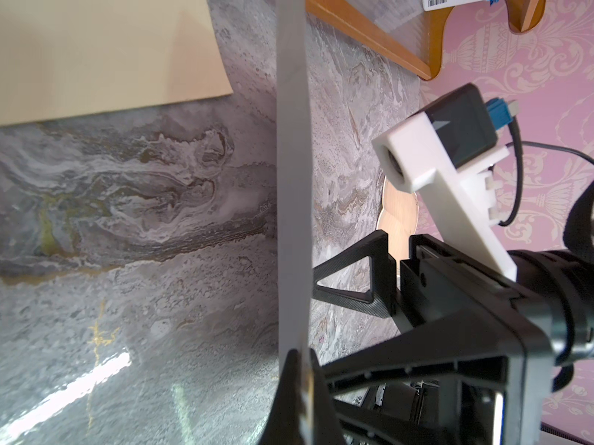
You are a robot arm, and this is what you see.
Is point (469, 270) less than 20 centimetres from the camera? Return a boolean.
true
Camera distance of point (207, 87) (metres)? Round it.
0.14 metres
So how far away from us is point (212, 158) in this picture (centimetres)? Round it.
15 centimetres
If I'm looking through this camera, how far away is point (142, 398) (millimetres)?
133 millimetres
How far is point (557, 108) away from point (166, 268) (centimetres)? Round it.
67 centimetres
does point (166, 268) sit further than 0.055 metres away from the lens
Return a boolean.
true
